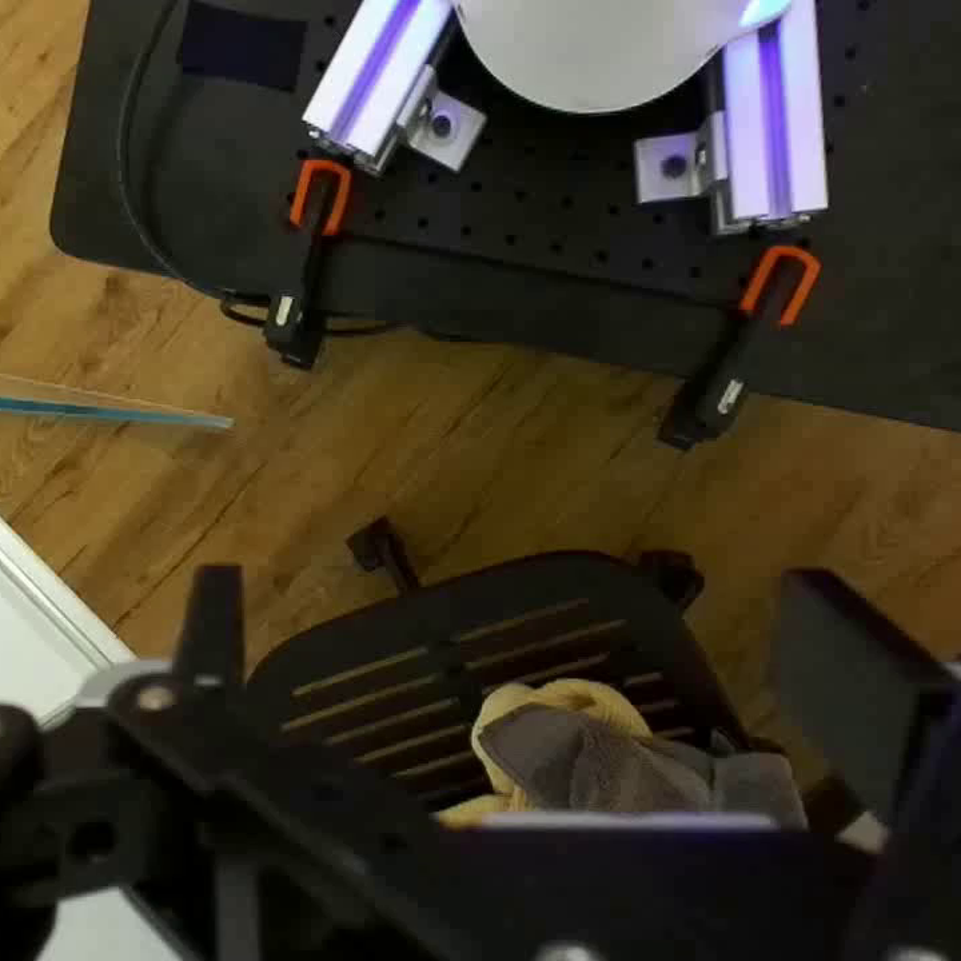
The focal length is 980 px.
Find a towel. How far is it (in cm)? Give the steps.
Position in the image: (573, 756)
Edges: (476, 753), (779, 754)
Size in pixels = √((779 − 476)² + (754 − 753)²) = 303 px
True size ≈ 22.7 cm
Distance from the camera = focal length × true size ÷ size in pixels = 980 × 22.7 ÷ 303 = 73.4 cm
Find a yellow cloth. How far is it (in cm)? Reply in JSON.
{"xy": [590, 698], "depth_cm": 77.0}
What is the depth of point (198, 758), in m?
0.103
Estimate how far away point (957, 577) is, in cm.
121.0
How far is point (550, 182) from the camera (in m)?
0.547
